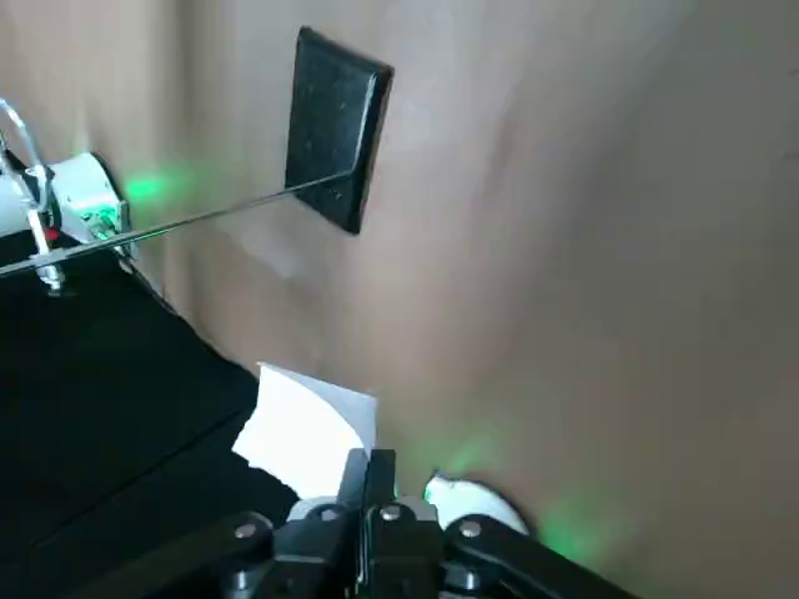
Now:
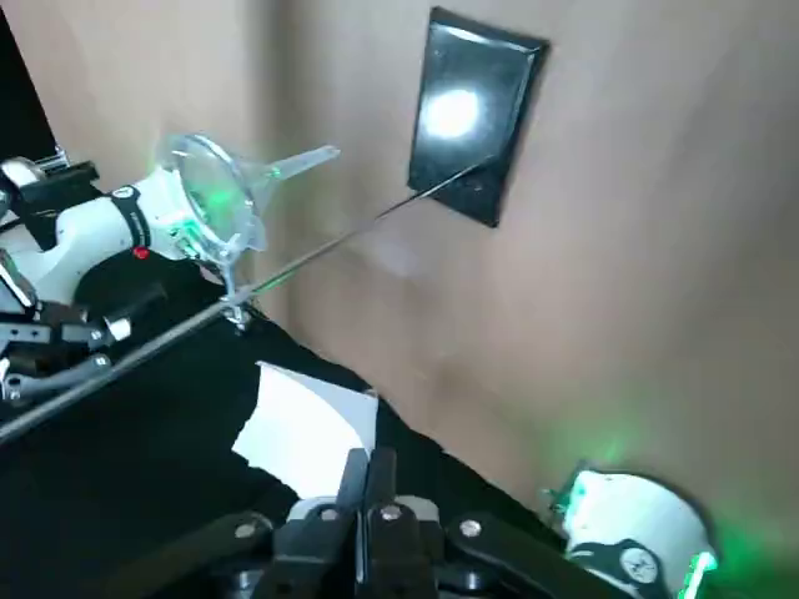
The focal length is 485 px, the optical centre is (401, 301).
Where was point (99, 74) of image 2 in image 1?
[27, 53]
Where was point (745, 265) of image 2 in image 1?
[546, 284]
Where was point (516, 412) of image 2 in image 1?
[382, 417]
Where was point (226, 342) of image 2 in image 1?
[128, 331]
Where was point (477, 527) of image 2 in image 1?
on the gripper
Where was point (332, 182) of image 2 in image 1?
[227, 181]
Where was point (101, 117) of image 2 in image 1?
[29, 97]
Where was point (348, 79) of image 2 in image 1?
[238, 84]
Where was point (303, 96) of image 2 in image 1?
[202, 96]
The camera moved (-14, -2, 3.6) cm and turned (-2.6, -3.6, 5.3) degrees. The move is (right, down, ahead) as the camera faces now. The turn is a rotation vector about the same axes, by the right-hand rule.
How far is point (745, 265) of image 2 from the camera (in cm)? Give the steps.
In image 1: (546, 284)
Lens distortion: small
With the camera's turn undone = (546, 284) rotated by (2.6, 3.6, -5.3) degrees = (577, 246)
Parallax in x = 577 - 745 = -168 px
Pixels from centre = 577 - 401 = 176 px
Depth = (focal length × move right - pixels from centre × move ahead) / parallax = (485 × (-14) - 176 × 3.6) / (-168) = (-6790 - 633.6) / (-168) = -7423.6 / (-168) = 44.2 cm
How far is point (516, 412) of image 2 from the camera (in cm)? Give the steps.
In image 1: (382, 417)
Lens distortion: small
With the camera's turn undone = (382, 417) rotated by (2.6, 3.6, -5.3) degrees = (422, 394)
Parallax in x = 422 - 516 = -94 px
Pixels from centre = 422 - 401 = 21 px
Depth = (focal length × move right - pixels from centre × move ahead) / parallax = (485 × (-14) - 21 × 3.6) / (-94) = (-6790 - 75.6) / (-94) = -6865.6 / (-94) = 73.0 cm
